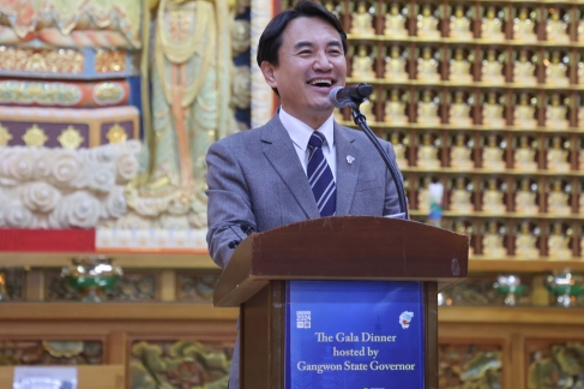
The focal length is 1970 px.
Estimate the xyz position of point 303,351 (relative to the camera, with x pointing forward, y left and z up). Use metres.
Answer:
(3.05, -0.02, -0.24)

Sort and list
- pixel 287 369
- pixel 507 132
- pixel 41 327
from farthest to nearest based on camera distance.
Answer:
pixel 507 132 > pixel 41 327 > pixel 287 369

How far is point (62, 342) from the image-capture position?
28.8ft

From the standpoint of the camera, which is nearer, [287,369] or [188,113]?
[287,369]

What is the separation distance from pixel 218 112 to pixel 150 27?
0.58 metres

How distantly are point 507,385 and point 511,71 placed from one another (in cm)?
200

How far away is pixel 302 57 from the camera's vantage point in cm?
400

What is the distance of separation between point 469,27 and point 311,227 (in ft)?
24.9

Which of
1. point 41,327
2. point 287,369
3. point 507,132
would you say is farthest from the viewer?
point 507,132

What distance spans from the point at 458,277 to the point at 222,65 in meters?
6.76

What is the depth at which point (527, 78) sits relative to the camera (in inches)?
413

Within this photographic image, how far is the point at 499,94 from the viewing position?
10515mm

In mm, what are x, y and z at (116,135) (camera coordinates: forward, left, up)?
(9801, 870, 295)

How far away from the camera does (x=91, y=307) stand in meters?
8.69

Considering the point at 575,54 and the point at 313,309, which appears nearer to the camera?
the point at 313,309

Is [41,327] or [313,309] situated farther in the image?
[41,327]

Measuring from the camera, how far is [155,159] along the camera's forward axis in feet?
32.2

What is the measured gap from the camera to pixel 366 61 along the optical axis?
33.5 feet

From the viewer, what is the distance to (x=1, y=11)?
377 inches

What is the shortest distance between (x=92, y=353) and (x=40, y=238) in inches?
32.8

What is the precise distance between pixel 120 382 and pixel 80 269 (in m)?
0.89

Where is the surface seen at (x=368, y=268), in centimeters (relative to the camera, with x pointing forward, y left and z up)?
(309, -12, -12)

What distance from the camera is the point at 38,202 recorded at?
30.9 ft
